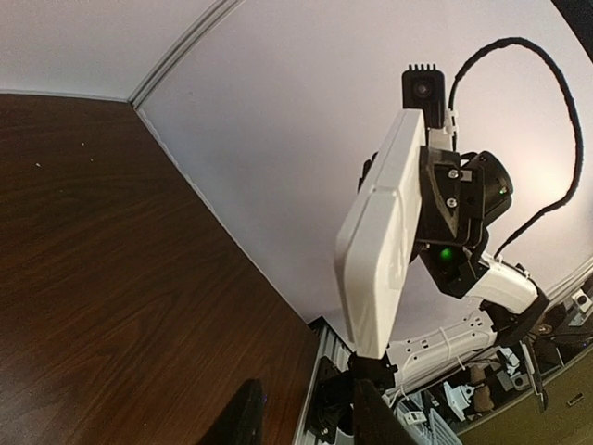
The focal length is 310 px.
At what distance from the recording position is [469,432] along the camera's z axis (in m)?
2.32

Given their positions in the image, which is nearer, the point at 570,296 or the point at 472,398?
the point at 570,296

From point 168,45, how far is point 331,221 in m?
0.55

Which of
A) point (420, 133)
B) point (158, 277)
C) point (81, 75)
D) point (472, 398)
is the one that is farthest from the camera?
point (472, 398)

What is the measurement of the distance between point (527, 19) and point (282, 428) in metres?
0.96

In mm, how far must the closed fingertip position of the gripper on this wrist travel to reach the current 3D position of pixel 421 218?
139

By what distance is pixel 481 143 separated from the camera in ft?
1.84

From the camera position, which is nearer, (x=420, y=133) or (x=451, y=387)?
(x=420, y=133)

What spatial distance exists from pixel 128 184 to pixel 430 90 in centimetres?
46.8

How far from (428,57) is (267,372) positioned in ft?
2.22

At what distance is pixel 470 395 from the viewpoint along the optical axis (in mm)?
1126

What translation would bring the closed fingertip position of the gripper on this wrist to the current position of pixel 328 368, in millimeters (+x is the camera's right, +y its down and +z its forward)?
(48, 229, 507)

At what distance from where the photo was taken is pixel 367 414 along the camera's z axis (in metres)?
0.07

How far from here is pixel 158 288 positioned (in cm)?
39.5

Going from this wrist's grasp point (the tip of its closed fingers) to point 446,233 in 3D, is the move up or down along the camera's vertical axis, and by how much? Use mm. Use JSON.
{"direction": "up", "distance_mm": 52}

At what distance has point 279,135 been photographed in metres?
0.64

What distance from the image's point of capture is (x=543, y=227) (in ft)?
1.88

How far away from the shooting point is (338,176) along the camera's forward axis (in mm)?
640

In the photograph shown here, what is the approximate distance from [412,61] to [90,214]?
25.39 inches

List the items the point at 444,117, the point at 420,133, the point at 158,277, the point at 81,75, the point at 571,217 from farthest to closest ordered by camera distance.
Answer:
the point at 571,217 → the point at 81,75 → the point at 158,277 → the point at 444,117 → the point at 420,133

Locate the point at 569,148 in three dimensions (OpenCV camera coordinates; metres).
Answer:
(0.604, -0.189, 0.517)

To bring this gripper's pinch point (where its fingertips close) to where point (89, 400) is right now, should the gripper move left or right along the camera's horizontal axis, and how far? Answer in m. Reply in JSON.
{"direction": "left", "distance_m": 0.207}

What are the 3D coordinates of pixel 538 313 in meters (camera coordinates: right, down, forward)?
(0.392, 0.137, 0.409)

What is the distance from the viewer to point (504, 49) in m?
0.51

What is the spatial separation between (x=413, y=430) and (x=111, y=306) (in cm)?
81.9

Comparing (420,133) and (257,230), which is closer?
(420,133)

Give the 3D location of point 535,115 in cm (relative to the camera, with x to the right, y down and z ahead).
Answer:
(50.2, -25.3, 51.9)
